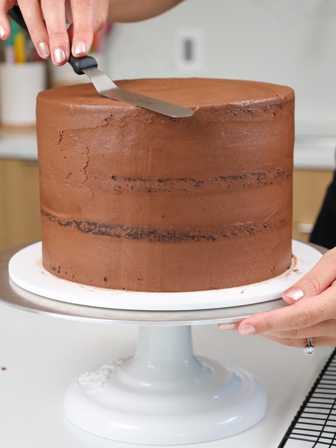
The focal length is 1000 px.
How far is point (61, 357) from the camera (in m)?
0.935
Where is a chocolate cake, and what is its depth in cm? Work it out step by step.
Pixel: (167, 186)
Opposite edges: (40, 191), (291, 179)
Size in the image = √((291 - 40)² + (191 - 179)²) = 251 px
Actual size ≈ 19.4 cm
Distance from the camera = focal length × actual size / size in the image = 1000 × 19.4 / 251 = 77.3 cm
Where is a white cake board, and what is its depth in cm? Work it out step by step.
Pixel: (141, 300)
Opposite edges: (11, 278), (297, 280)
Size in the image = √((297 - 11)² + (280 - 278)²) = 286 px
Actual size ≈ 22.1 cm
Distance from the camera = focal length × actual size / size in the image = 1000 × 22.1 / 286 = 77.3 cm
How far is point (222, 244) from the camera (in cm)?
78.1
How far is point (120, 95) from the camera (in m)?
0.766
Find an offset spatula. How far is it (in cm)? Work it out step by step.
Pixel: (109, 85)
Opposite edges: (8, 14), (189, 116)
Size in the image = √((189 - 8)² + (116 - 14)²) = 208 px
Actual size ≈ 16.2 cm
Distance from the camera = focal length × actual size / size in the image = 1000 × 16.2 / 208 = 77.9 cm
